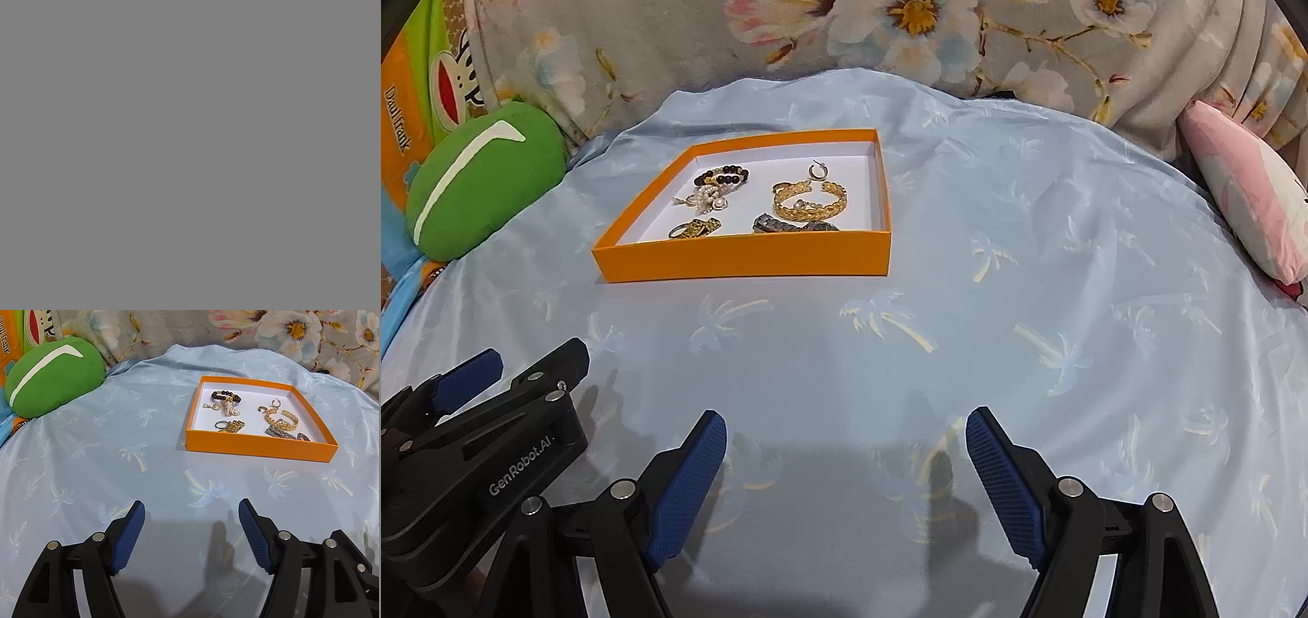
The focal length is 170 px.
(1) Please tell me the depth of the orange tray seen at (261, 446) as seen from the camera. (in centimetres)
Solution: 18.8cm.
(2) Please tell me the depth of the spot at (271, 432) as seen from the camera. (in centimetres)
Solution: 22.8cm.
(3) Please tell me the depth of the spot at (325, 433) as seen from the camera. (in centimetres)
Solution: 19.5cm.
